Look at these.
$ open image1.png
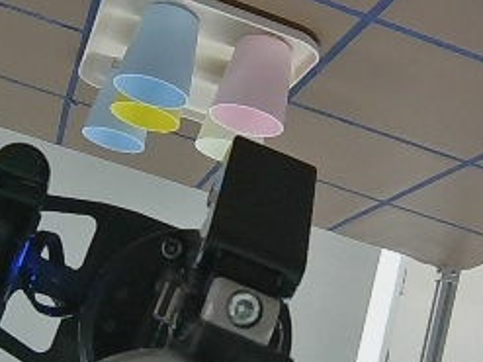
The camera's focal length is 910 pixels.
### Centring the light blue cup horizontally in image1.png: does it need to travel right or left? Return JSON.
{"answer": "right"}

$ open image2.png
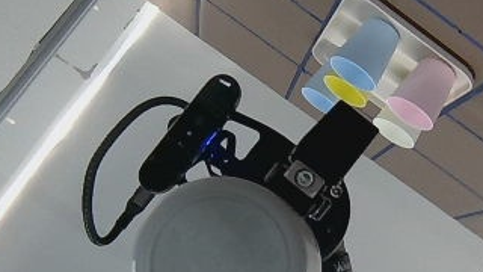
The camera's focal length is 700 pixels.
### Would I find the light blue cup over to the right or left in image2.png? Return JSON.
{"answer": "right"}

